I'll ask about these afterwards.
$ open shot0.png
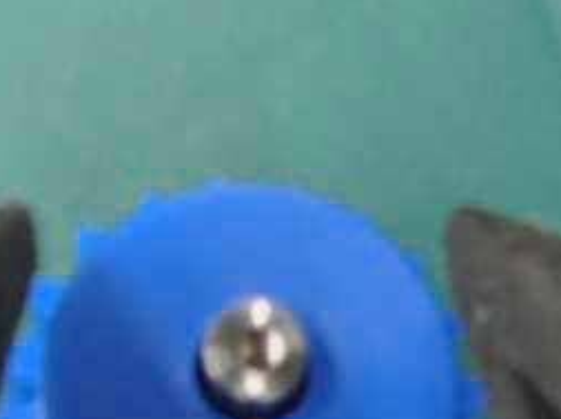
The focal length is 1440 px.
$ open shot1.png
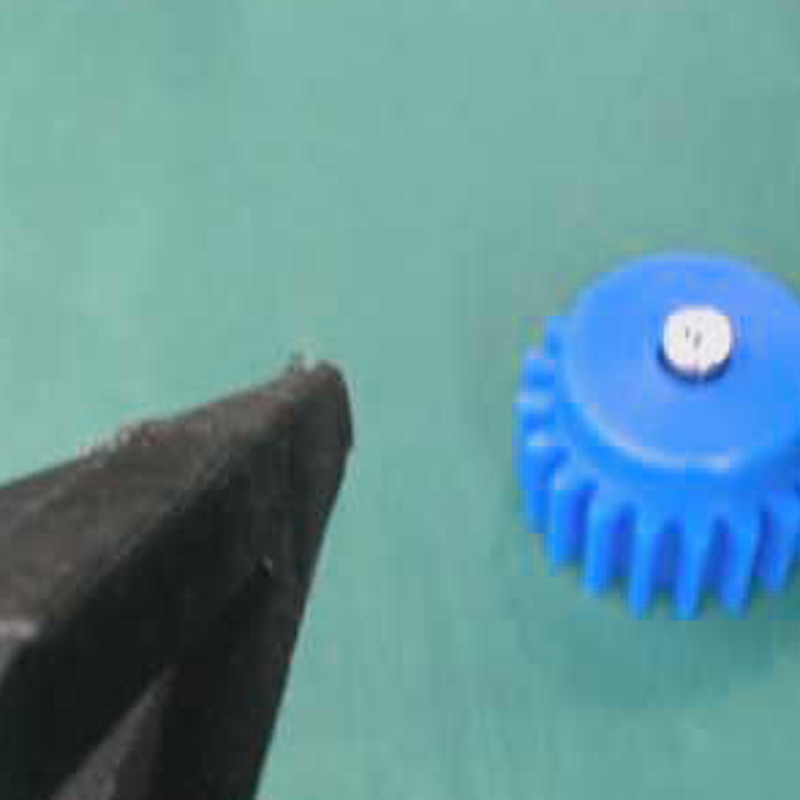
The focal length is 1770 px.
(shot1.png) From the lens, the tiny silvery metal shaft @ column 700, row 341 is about 32 cm away.
